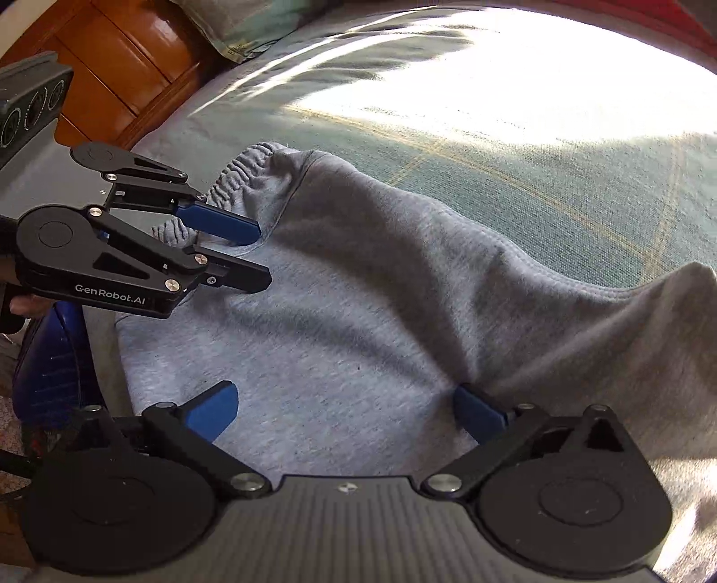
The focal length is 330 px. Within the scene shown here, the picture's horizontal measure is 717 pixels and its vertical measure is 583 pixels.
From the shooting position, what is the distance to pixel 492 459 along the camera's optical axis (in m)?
0.062

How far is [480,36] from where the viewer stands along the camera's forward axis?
0.878ft

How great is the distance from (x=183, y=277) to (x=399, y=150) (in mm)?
163

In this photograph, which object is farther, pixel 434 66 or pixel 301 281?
pixel 434 66

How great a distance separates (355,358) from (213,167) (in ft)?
0.943

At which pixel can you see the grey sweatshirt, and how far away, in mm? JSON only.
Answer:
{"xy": [358, 323], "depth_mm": 161}

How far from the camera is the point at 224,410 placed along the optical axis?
0.369 ft

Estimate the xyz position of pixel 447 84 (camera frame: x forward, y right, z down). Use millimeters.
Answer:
(235, 88, -195)

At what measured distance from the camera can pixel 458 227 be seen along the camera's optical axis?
0.514 ft

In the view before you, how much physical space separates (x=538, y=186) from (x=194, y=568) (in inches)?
8.09

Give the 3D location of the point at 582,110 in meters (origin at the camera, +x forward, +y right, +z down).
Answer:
(0.163, 0.169, -0.141)

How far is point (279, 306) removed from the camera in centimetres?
18.5

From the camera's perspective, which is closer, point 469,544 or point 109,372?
point 469,544

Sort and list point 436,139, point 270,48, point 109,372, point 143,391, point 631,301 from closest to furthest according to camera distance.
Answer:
point 631,301 → point 143,391 → point 436,139 → point 109,372 → point 270,48

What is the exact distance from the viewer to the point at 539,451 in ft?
0.239

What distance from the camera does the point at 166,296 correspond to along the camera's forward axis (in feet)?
0.462

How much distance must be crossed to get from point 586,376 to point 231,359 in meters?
0.176

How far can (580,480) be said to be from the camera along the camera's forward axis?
0.160 ft
